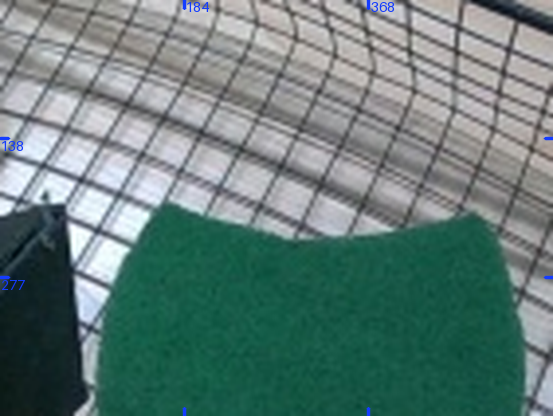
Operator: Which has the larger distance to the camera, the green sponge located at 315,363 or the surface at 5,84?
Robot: surface at 5,84
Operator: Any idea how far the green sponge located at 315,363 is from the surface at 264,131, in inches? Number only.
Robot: 3.2
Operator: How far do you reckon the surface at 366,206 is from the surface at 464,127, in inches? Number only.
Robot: 1.5
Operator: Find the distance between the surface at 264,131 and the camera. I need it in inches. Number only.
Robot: 10.0
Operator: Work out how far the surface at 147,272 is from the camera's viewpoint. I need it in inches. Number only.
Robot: 8.4
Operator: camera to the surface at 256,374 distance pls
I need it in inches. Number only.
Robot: 7.9
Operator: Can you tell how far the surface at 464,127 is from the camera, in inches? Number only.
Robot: 9.7
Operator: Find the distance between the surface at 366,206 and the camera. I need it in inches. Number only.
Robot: 9.5
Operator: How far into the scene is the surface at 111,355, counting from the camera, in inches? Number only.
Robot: 8.1
